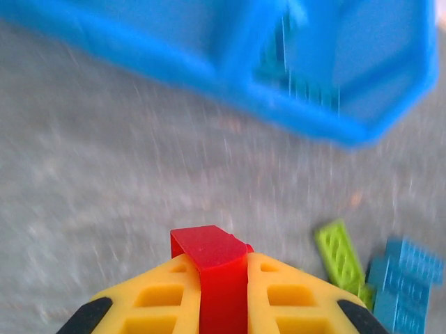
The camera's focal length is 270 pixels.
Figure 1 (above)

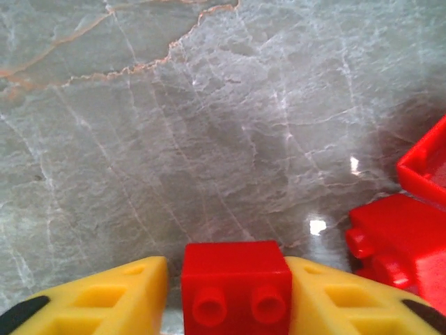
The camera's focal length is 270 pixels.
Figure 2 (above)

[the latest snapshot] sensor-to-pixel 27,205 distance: 8.9 centimeters
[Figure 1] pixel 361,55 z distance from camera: 29.3 centimeters
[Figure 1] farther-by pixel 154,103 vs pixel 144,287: 18.0 centimeters
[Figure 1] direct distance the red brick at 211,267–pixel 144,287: 1.8 centimeters
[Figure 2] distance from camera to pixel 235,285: 7.6 centimeters
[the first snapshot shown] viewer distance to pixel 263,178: 27.3 centimeters
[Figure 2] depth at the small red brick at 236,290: 7.7 centimeters
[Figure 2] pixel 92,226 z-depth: 9.1 centimeters
